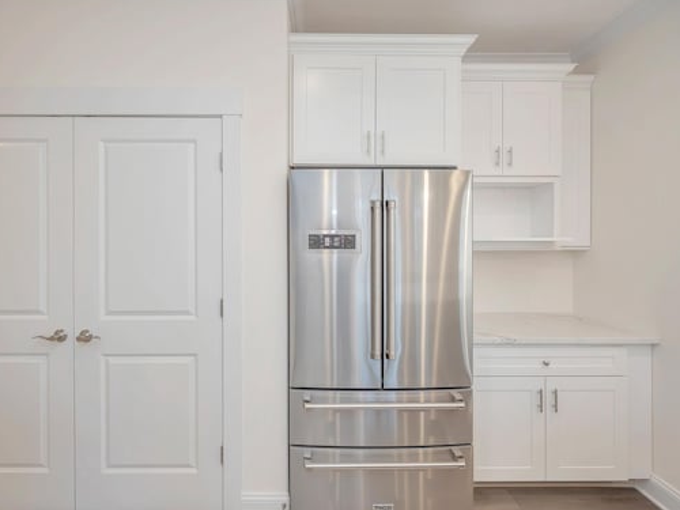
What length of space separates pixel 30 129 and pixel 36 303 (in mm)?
878

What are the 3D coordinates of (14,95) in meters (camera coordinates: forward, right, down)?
(2.30, -1.62, -0.79)

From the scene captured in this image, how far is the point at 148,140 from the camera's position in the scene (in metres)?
2.36

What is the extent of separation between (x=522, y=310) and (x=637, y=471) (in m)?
1.16

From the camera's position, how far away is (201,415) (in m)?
2.39

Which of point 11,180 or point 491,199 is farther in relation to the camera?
point 491,199

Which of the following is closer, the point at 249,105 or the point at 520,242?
the point at 249,105

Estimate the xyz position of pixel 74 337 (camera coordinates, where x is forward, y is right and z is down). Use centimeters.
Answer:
(235, -135, 42)

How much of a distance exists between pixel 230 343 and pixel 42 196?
121 cm

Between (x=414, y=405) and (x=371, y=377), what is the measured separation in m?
0.25

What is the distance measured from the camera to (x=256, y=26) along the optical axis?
7.85 feet

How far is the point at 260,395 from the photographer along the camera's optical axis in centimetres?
241

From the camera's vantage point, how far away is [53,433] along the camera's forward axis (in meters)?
2.34

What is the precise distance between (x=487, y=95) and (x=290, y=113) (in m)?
1.32

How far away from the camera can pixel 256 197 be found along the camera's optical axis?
2.41m

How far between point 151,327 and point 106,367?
308 mm

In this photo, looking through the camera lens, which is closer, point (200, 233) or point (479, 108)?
point (200, 233)

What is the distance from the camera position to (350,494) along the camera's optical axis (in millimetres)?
2338

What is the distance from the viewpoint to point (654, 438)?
2.71m

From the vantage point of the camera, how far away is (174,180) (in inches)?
93.6

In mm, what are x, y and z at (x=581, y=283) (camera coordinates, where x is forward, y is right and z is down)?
(3394, 1676, 199)
